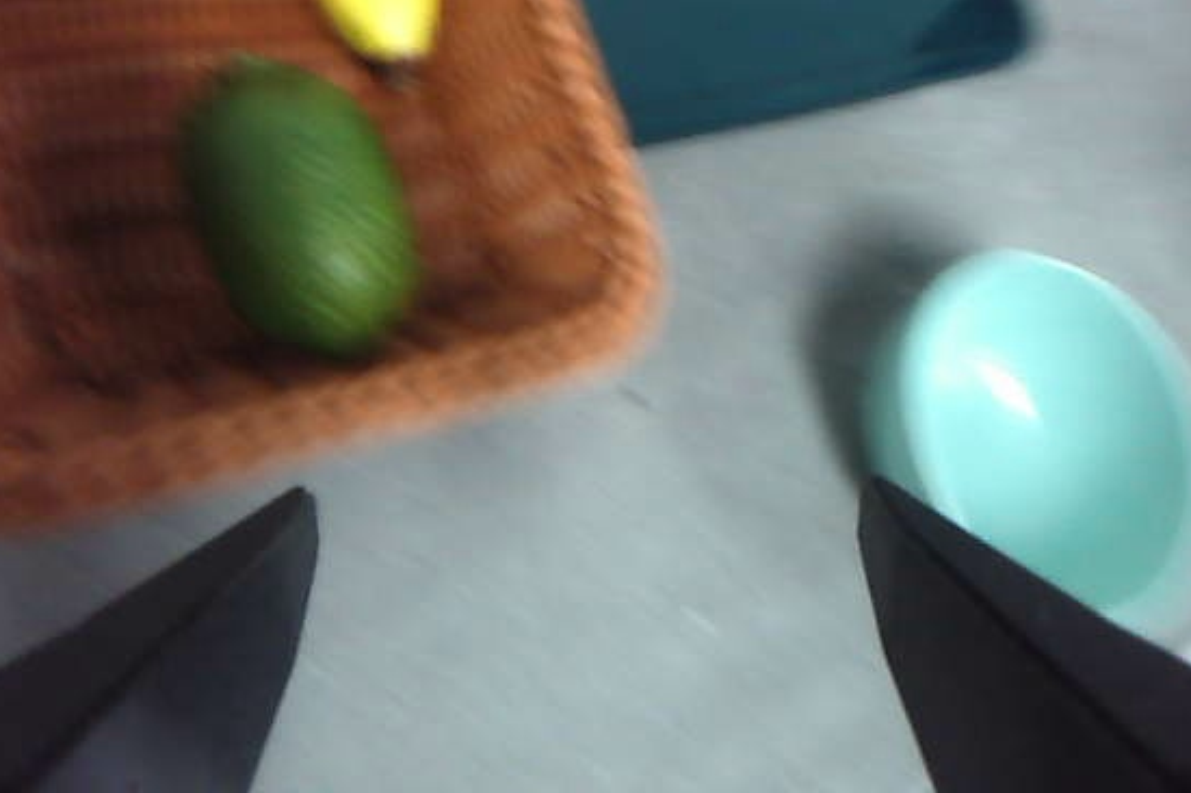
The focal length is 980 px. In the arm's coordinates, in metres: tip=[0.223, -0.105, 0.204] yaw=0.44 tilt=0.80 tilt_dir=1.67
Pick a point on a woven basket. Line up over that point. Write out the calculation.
Woven basket: pixel (79, 371)
Where the gripper would land: (392, 610)
Offset right in the image ≈ -0.091 m
Offset up in the image ≈ 0.060 m
Image right, in the arm's axes = (cos(yaw), sin(yaw)) = (cos(0.44), sin(0.44)) = (0.905, 0.426)
Image up, in the arm's axes = (-sin(yaw), cos(yaw)) = (-0.426, 0.905)
Move = offset right * image right + offset up * image up = -0.091 * (0.905, 0.426) + 0.060 * (-0.426, 0.905) = (-0.108, 0.016) m
New position = tip + move = (0.223, -0.105) + (-0.108, 0.016) = (0.115, -0.089) m
Distance to move = sqrt((-0.108)^2 + 0.016^2) = 0.109 m
Lined up before the move (within 0.02 m)? 0.109 >= 0.02, so no
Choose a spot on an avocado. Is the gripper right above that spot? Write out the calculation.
Avocado: pixel (304, 219)
Where the gripper would land: (392, 610)
Offset right in the image ≈ -0.037 m
Offset up in the image ≈ 0.090 m
Image right, in the arm's axes = (cos(yaw), sin(yaw)) = (cos(0.44), sin(0.44)) = (0.905, 0.426)
Image up, in the arm's axes = (-sin(yaw), cos(yaw)) = (-0.426, 0.905)
Move = offset right * image right + offset up * image up = -0.037 * (0.905, 0.426) + 0.090 * (-0.426, 0.905) = (-0.072, 0.066) m
New position = tip + move = (0.223, -0.105) + (-0.072, 0.066) = (0.151, -0.039) m
Distance to move = sqrt((-0.072)^2 + 0.066^2) = 0.098 m
Lined up (within 0.02 m)? 0.098 >= 0.02, so no
